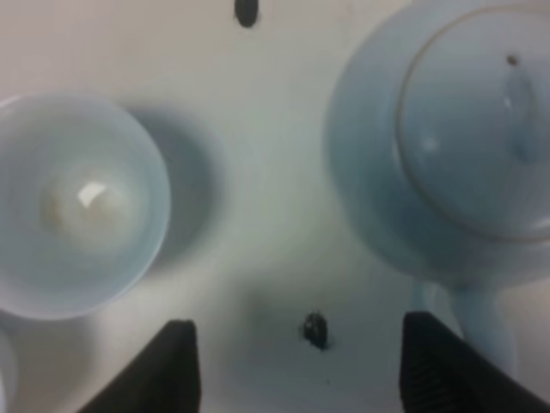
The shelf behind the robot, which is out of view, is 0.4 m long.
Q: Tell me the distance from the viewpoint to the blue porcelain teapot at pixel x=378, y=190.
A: 17.1 cm.
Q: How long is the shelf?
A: The shelf is 0.4 m long.
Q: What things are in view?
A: Teapot with lid, cup, gripper fingers, light surface with dark spots
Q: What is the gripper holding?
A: Nothing
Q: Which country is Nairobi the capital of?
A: Kenya
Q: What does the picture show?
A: A blurry view from above of a pale blue teapot and a pale cup on a light surface with dark spots, with two dark gripper fingers at the bottom edge.
